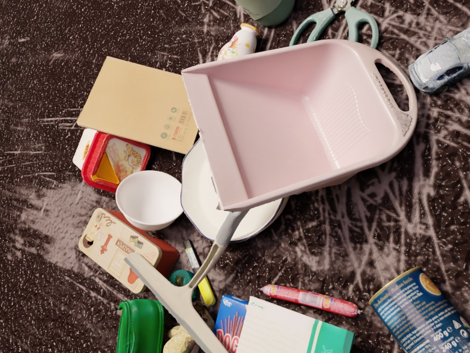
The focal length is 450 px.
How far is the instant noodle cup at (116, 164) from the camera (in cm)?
85.6
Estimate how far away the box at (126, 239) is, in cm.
79.1
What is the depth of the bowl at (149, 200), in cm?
77.7
